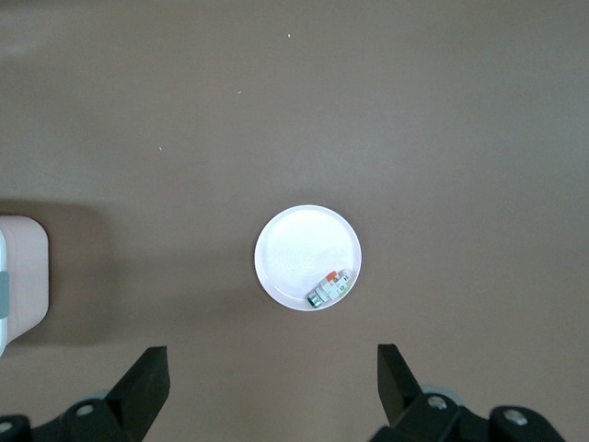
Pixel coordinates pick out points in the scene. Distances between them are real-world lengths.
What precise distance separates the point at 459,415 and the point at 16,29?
81.0 centimetres

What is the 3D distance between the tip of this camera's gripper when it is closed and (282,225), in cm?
46.2

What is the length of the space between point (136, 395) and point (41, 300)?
60.6 cm

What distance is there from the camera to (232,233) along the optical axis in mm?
625

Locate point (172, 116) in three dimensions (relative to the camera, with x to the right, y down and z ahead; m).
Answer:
(-0.213, -0.182, 0.609)

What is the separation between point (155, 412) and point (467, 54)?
69.6 centimetres

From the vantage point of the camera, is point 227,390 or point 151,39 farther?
point 227,390

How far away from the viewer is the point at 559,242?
63.8cm

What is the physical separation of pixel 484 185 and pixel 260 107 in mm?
417

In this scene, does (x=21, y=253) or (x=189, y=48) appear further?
(x=189, y=48)

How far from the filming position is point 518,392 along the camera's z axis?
0.655 meters

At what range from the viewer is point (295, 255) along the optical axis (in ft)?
2.062

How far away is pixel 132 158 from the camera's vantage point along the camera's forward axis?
2.010 feet

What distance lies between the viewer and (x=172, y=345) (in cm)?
63.5

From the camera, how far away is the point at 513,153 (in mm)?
626

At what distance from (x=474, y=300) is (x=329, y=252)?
28.0cm

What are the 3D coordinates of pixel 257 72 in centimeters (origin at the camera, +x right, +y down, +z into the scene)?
(-6.7, -25.7, 60.7)

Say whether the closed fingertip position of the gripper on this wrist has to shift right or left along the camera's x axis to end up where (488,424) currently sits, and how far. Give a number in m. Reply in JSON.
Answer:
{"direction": "right", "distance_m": 0.065}

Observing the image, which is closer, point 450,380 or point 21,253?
point 21,253

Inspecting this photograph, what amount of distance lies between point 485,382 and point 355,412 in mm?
246

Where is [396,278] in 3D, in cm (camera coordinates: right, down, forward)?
(17.8, 10.0, 63.6)

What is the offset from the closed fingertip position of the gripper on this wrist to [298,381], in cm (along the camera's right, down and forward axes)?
(1.5, 23.0, 48.1)

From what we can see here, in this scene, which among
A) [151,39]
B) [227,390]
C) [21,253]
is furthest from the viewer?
[227,390]

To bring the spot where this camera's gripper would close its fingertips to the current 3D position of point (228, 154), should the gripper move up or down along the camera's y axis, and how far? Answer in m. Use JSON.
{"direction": "up", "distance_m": 0.178}

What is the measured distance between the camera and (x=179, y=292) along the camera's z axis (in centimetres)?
62.9

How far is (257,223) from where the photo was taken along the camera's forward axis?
24.60 inches

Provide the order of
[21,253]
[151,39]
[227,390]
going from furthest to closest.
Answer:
[227,390], [151,39], [21,253]
